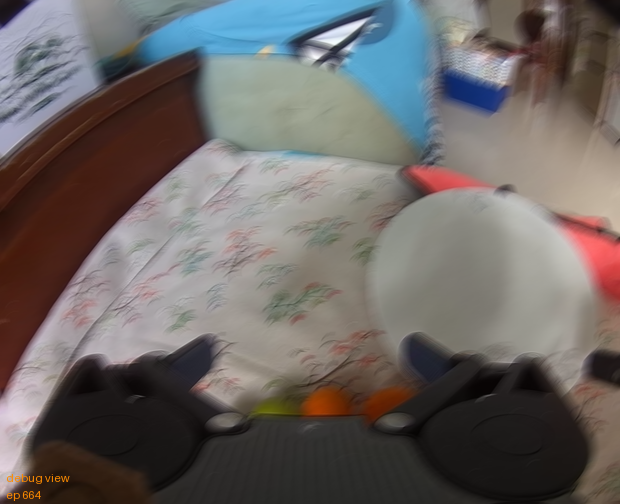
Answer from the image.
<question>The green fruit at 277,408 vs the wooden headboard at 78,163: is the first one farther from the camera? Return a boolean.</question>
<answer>False</answer>
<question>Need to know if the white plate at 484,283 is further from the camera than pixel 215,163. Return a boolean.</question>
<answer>False</answer>
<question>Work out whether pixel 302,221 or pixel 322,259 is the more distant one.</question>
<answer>Pixel 302,221 is the farther one.</answer>
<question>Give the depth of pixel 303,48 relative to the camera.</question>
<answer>266 millimeters.</answer>
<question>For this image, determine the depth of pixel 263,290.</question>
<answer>237 millimeters or so.</answer>
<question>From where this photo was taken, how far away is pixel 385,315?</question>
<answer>It's roughly 197 millimeters from the lens.</answer>
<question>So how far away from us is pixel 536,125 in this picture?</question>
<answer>I'd estimate 1187 millimeters.</answer>
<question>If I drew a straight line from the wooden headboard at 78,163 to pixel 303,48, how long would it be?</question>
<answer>It comes to 279 millimeters.</answer>
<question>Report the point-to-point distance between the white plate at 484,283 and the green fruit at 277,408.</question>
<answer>Just about 182 millimeters.</answer>
